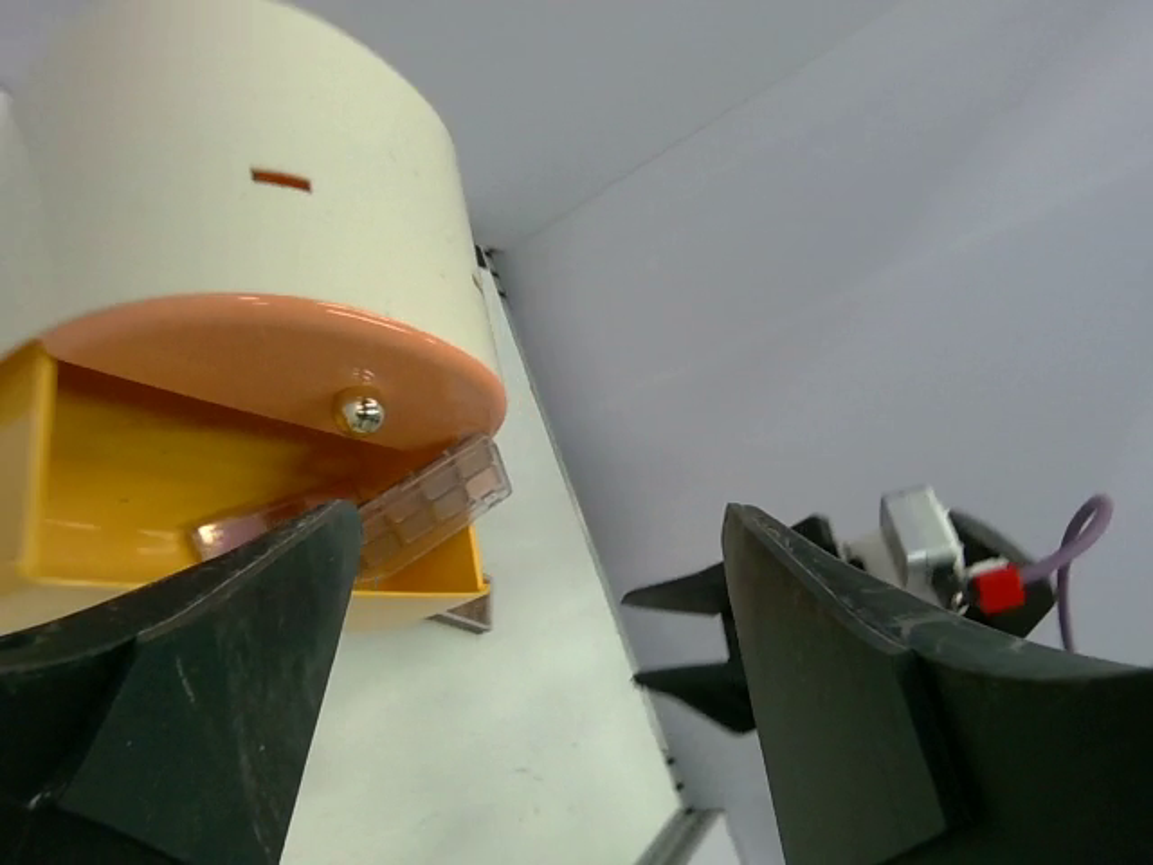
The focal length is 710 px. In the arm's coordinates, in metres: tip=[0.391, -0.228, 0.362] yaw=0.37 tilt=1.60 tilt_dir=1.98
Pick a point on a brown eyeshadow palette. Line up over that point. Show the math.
Brown eyeshadow palette: at (424, 505)
Spot straight below the gripper: left of the picture
Error right in the picture: about 0.094 m
Error up in the picture: about 0.132 m
Picture right, in the arm's axes = (cos(yaw), sin(yaw)) = (cos(0.37), sin(0.37)) = (0.932, 0.362)
Picture up, in the arm's axes = (-sin(yaw), cos(yaw)) = (-0.362, 0.932)
Move = error right * picture right + error up * picture up = 0.094 * (0.932, 0.362) + 0.132 * (-0.362, 0.932) = (0.040, 0.157) m
Goal = tip + move = (0.391, -0.228) + (0.040, 0.157) = (0.431, -0.071) m
Distance to move = sqrt(0.040^2 + 0.157^2) = 0.162 m
Already lined up (within 0.02 m)? 0.162 >= 0.02, so no
